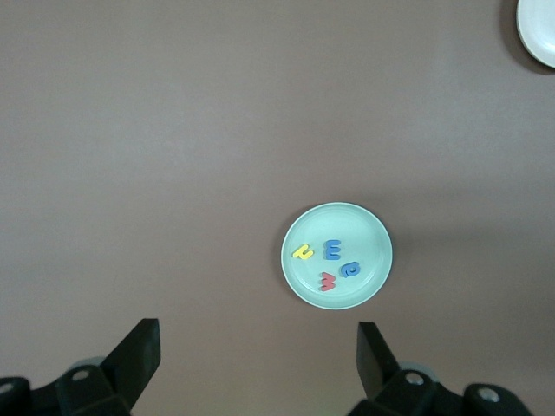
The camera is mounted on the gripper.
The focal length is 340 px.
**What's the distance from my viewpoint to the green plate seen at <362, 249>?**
622 millimetres

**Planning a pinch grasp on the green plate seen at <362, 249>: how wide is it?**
199 millimetres

